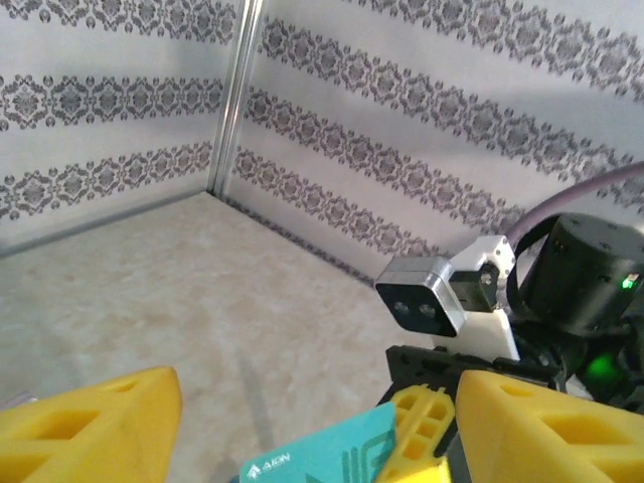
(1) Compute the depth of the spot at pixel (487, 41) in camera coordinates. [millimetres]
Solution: The spot at pixel (487, 41) sits about 602 mm away.
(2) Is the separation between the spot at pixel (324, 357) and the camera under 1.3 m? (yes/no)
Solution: Yes.
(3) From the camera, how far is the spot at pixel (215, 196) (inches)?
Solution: The camera is 36.9 in from the spot at pixel (215, 196).
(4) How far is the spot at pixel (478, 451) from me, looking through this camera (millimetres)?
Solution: 84 mm from the camera.
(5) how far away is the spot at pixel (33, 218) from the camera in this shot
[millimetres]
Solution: 593 mm.
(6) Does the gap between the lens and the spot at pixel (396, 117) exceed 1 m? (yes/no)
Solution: No.
